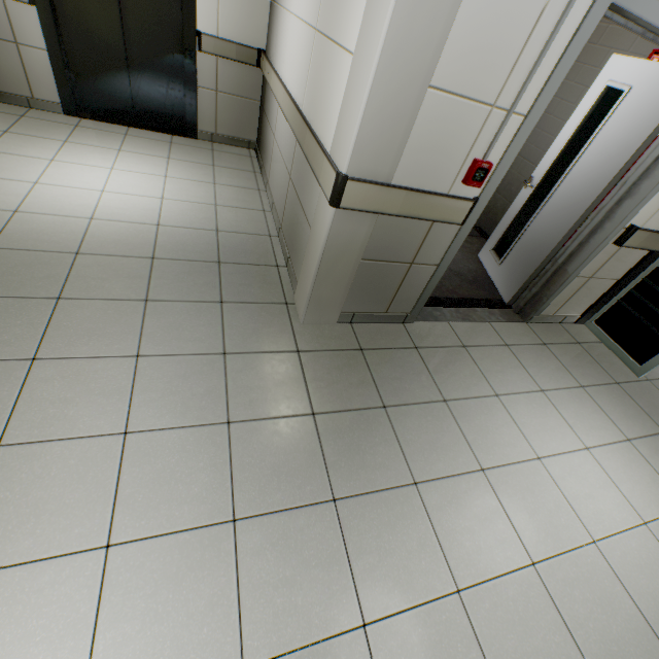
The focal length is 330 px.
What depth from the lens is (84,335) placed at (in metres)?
2.00

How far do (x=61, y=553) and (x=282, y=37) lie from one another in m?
4.19

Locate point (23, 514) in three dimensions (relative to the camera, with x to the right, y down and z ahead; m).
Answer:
(-1.26, 0.76, 1.36)

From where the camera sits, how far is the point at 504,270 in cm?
370

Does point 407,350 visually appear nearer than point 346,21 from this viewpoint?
No

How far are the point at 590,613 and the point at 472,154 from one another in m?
2.49

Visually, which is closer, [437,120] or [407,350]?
[437,120]

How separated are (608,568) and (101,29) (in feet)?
21.1

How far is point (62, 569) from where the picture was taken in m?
1.27

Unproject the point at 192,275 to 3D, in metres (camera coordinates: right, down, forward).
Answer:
(-1.09, -0.43, 2.61)

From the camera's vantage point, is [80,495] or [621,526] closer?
[80,495]

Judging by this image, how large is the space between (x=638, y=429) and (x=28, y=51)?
22.9 feet

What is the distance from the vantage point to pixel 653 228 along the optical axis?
2.82m

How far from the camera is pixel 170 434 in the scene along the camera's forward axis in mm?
1729

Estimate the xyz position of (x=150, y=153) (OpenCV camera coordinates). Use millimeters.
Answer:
(-2096, -2059, 3865)

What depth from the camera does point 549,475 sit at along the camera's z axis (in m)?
2.17

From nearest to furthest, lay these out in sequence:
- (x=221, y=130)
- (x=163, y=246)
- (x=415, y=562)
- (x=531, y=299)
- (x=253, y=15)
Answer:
1. (x=415, y=562)
2. (x=163, y=246)
3. (x=531, y=299)
4. (x=253, y=15)
5. (x=221, y=130)

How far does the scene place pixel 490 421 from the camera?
2.37 m

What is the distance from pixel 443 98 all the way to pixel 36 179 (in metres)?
3.45

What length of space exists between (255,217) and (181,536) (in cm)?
292

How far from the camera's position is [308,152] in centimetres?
225

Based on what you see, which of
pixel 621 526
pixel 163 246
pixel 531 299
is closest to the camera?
pixel 621 526

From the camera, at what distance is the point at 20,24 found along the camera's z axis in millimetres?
3393
